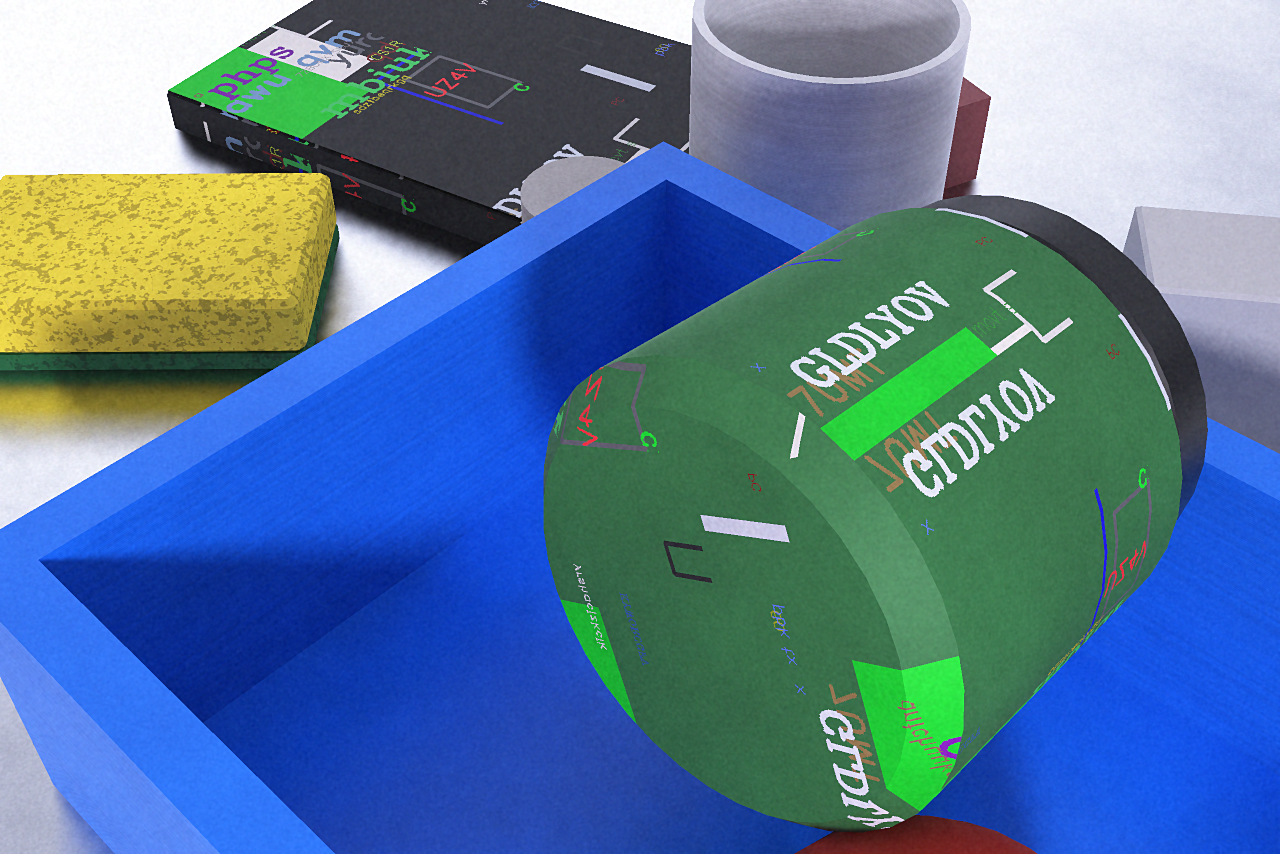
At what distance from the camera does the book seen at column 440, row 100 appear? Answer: roughly 51.0 centimeters
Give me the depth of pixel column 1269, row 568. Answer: roughly 29.7 centimeters
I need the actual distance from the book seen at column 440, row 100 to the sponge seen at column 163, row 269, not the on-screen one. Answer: roughly 13.0 centimeters
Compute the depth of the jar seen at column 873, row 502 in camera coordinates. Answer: roughly 20.8 centimeters
